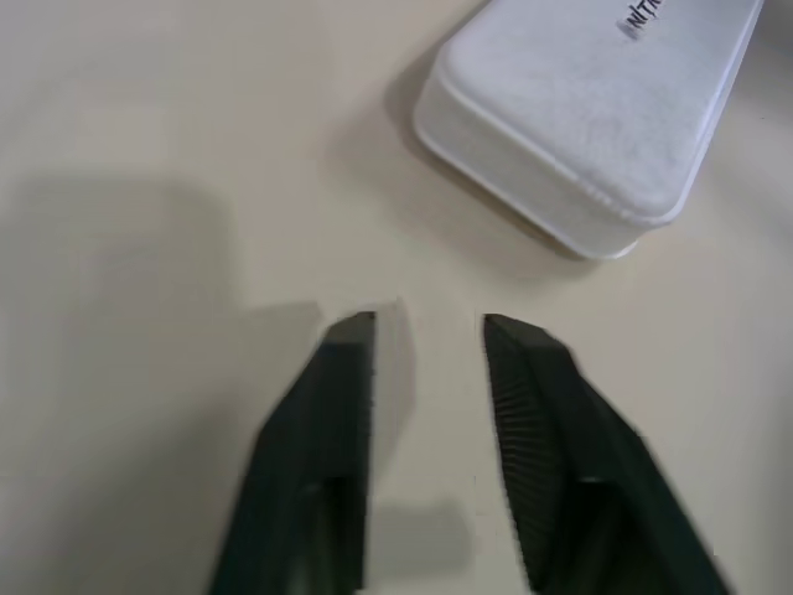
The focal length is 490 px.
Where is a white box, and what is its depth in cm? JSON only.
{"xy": [579, 108], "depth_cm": 12.5}
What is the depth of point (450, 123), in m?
0.131
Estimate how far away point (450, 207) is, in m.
0.147
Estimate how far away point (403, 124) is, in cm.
15.4
